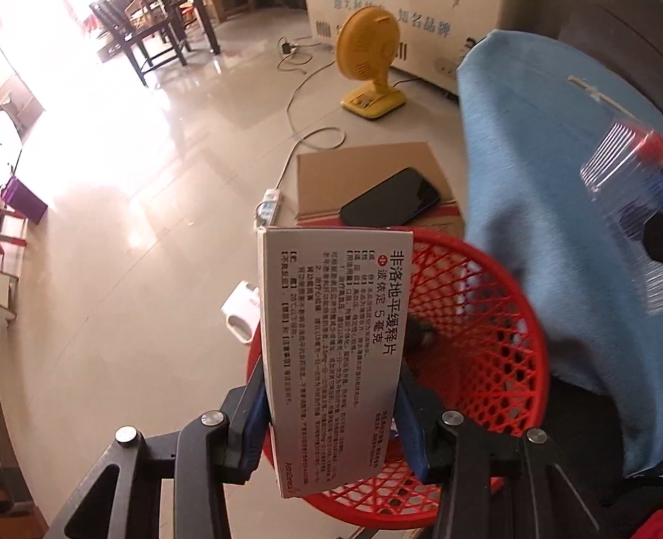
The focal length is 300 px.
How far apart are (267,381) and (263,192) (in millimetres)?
949

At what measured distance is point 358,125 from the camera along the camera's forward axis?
1038mm

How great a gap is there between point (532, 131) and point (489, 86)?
2.94 inches

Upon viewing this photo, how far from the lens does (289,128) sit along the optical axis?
3.554 feet

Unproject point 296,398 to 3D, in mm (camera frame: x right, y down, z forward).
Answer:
(-10, 38, 81)

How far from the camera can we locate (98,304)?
877 millimetres

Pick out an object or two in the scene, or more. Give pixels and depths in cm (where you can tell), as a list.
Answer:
- blue tablecloth (545, 174): 19.3 cm
- black phone (391, 198): 39.1 cm
- flat cardboard sheet (367, 174): 41.8 cm
- red mesh basket (488, 342)
- white medicine box (336, 342): 8.2 cm
- yellow fan (367, 58): 87.6 cm

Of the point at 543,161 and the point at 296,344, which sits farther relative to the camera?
the point at 543,161

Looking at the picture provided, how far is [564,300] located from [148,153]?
1.609 metres

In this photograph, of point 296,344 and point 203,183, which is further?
point 203,183

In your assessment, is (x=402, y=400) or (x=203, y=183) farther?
(x=203, y=183)

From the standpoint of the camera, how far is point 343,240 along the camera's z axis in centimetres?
7.8

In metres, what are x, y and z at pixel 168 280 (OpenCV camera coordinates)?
(-0.538, 0.031, 0.869)

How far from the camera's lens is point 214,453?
0.061m

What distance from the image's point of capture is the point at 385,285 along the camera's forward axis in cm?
8.5

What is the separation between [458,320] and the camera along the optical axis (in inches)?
11.20

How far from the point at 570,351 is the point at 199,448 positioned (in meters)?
0.253

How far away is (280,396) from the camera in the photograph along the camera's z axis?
8.0cm
